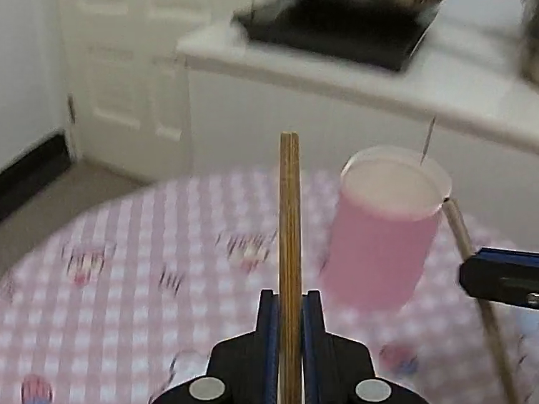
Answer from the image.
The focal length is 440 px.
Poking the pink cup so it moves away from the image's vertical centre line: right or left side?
left
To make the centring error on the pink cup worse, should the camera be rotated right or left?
left
